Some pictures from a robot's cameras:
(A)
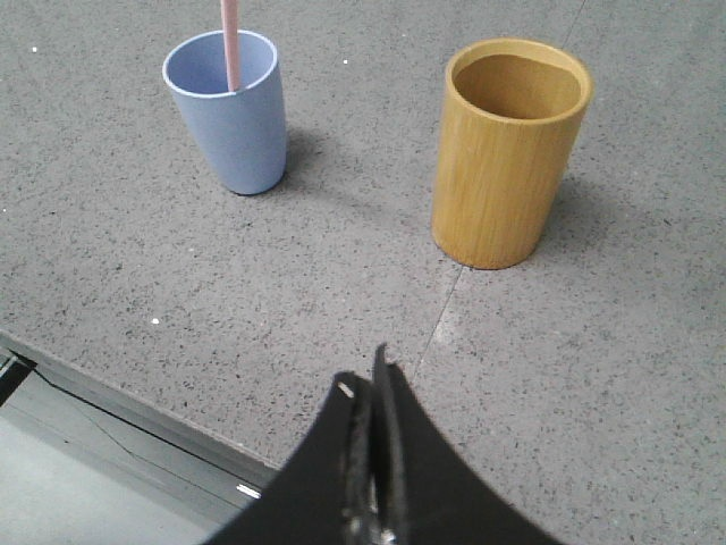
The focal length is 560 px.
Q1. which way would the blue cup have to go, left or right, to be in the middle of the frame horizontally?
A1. Right

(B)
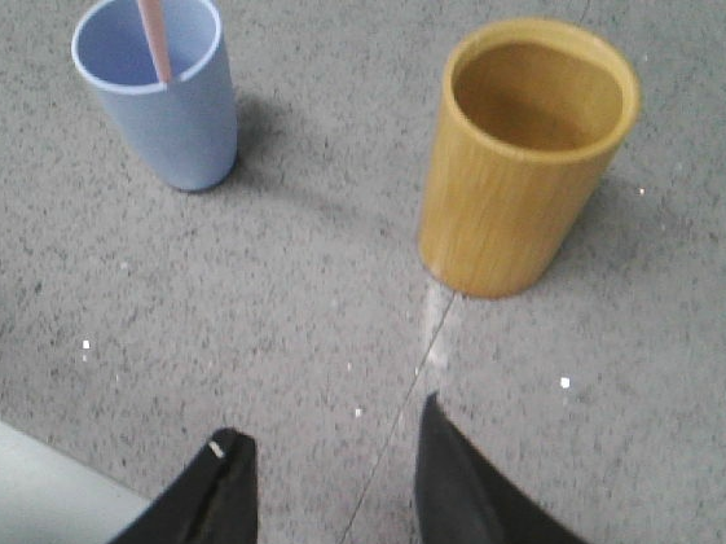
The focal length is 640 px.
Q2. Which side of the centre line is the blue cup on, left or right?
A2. Left

